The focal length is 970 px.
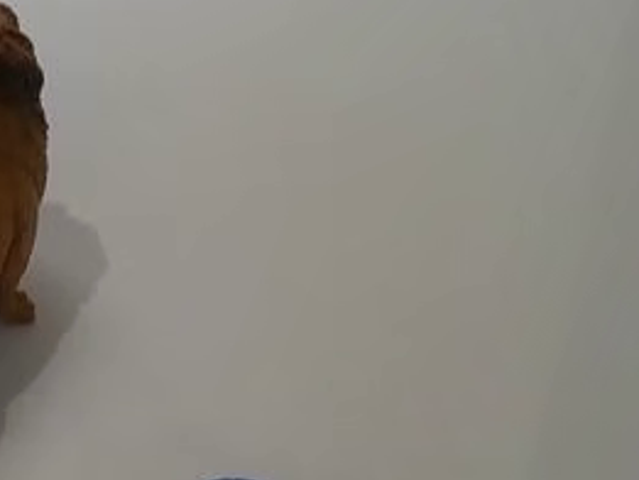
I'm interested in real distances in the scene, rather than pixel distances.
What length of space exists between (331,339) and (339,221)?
40 millimetres

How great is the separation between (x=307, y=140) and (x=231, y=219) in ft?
0.127

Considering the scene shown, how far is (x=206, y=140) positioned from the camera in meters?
0.279

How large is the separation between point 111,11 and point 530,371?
17.8 centimetres

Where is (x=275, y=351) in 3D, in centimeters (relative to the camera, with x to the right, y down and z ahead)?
(-1.1, 2.7, 23.0)

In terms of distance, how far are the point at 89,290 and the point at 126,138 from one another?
0.057 m

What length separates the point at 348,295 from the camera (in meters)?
0.245

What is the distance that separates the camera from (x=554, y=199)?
0.277 meters

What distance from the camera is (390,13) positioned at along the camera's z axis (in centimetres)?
33.0

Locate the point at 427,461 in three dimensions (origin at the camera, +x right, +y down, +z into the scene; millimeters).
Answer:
(24, 49, 215)

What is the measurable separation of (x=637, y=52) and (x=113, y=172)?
0.561ft

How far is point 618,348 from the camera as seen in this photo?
0.799ft

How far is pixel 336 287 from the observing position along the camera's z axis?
0.247 metres

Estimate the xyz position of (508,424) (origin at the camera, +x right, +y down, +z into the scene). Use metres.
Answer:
(0.042, 0.042, 0.225)

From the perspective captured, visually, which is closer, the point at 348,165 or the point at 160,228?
the point at 160,228

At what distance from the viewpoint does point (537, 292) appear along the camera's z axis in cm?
25.3

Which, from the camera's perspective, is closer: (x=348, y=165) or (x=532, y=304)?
(x=532, y=304)

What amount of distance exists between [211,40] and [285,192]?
0.232 feet

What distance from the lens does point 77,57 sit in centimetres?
29.9

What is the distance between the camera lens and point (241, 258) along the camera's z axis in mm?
250
